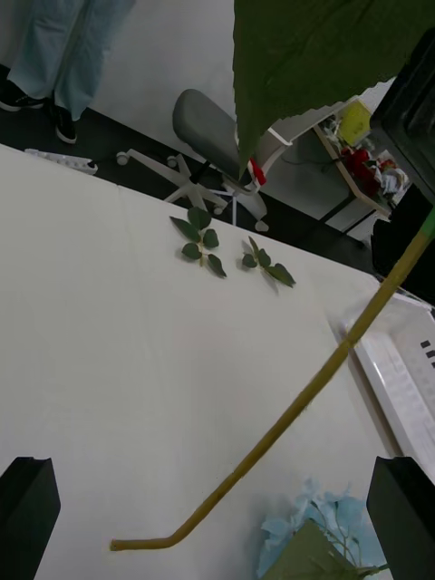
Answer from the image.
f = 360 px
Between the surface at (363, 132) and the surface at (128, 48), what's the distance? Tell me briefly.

approx 5.0 ft

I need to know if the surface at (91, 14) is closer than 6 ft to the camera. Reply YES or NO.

YES.

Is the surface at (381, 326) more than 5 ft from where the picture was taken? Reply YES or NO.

NO.

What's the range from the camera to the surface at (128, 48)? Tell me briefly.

Estimated at 5.6 ft.

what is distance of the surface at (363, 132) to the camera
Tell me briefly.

7.6 ft.

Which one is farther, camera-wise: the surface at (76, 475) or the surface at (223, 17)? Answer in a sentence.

The surface at (223, 17) sits farther back.

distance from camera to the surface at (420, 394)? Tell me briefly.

Roughly 2.7 ft.

